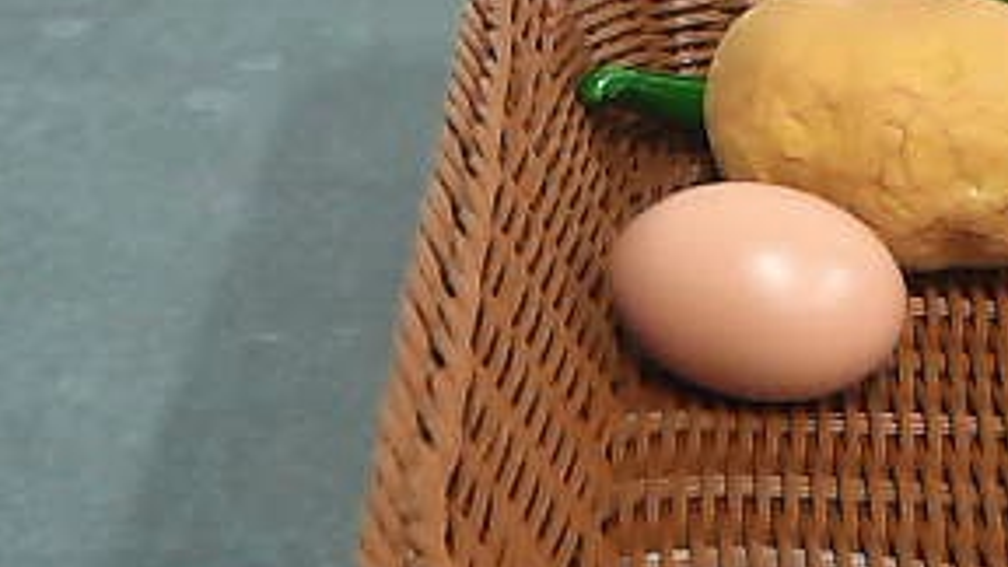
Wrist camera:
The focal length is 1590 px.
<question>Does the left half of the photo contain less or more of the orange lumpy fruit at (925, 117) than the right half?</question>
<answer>less</answer>
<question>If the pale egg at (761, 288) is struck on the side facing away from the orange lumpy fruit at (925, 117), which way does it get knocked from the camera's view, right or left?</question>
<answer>right</answer>
